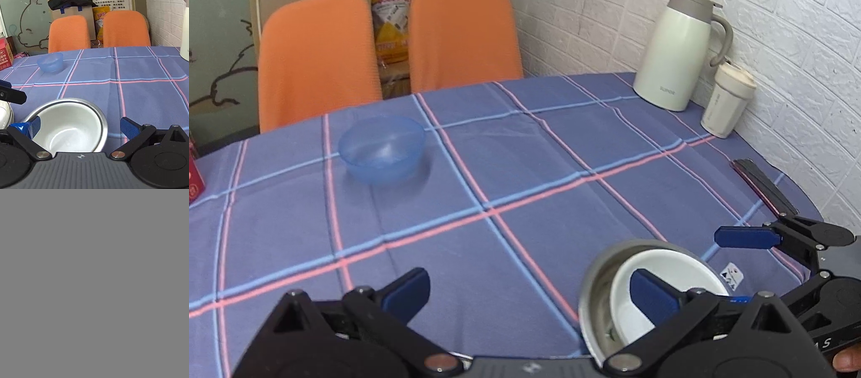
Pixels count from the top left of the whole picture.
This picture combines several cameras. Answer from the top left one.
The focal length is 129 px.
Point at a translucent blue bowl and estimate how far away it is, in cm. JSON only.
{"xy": [50, 63], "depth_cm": 42.7}
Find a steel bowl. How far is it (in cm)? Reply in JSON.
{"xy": [99, 113], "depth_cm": 19.6}
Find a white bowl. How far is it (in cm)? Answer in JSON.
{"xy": [68, 128], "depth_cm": 22.9}
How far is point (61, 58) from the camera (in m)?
0.446
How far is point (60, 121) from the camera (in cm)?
23.2
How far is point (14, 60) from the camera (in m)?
0.673
